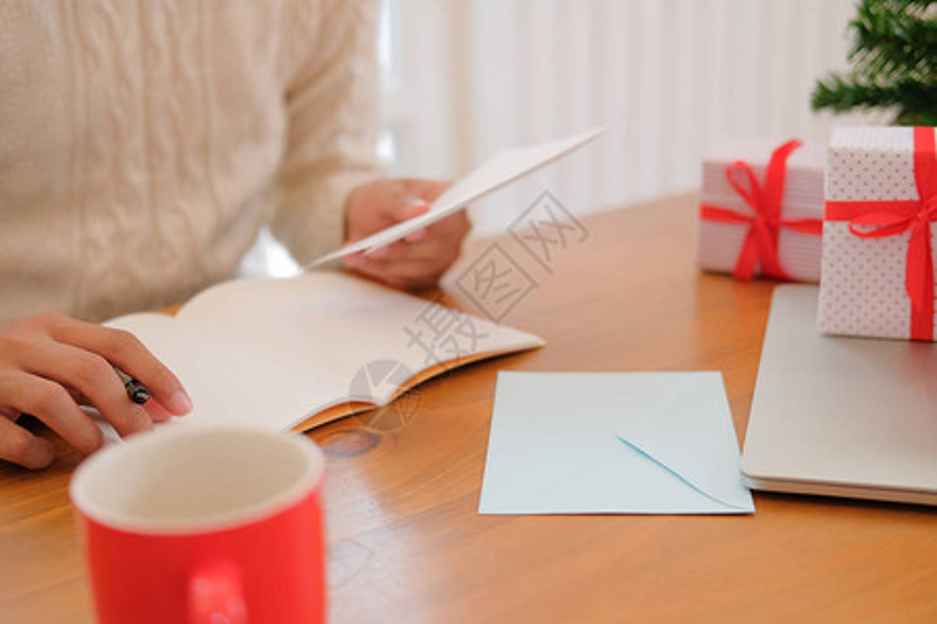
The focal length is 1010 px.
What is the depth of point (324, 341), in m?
0.74
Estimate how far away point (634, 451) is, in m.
0.61
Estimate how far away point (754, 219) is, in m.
0.91
